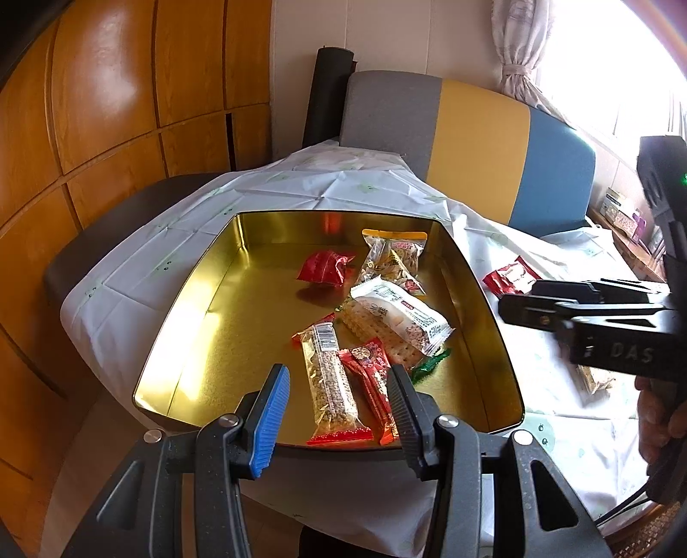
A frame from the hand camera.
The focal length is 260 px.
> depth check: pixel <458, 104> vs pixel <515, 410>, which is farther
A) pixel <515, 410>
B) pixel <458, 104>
B
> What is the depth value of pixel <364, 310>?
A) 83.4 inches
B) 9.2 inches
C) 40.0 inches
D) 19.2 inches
B
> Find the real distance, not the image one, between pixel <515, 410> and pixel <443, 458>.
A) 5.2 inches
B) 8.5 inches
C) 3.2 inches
A
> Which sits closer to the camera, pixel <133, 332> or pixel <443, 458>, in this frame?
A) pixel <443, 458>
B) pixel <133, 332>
A
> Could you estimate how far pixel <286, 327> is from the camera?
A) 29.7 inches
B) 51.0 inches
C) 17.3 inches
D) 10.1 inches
D
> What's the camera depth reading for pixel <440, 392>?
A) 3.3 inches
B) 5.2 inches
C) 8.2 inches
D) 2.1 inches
C
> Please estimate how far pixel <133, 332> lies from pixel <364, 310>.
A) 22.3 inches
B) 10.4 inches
B
